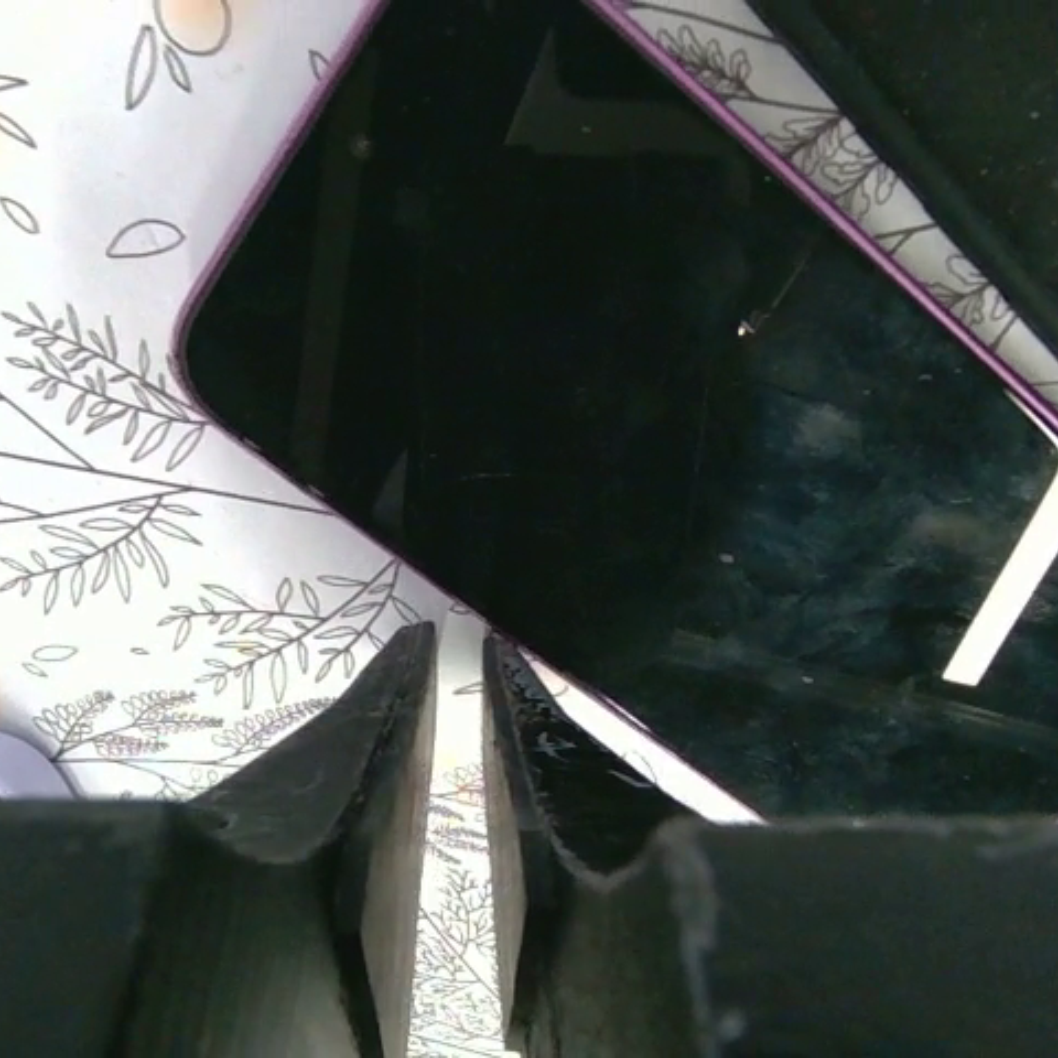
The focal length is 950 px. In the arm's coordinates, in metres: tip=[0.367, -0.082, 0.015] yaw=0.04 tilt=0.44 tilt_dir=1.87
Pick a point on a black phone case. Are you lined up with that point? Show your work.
Black phone case: pixel (867, 109)
Spot straight below the gripper: (449, 646)
Gap right in the picture ≈ 0.048 m
Gap up in the picture ≈ 0.079 m
Picture right, in the arm's axes = (cos(yaw), sin(yaw)) = (cos(0.04), sin(0.04)) = (0.999, 0.040)
Picture up, in the arm's axes = (-sin(yaw), cos(yaw)) = (-0.040, 0.999)
Move = gap right · picture right + gap up · picture up = 0.048 · (0.999, 0.040) + 0.079 · (-0.040, 0.999) = (0.045, 0.081) m
New position = tip + move = (0.367, -0.082) + (0.045, 0.081) = (0.412, -0.001) m
Distance to move = √(0.045² + 0.081²) = 0.093 m
Lined up (within 0.02 m)? 0.093 ≥ 0.02, so no
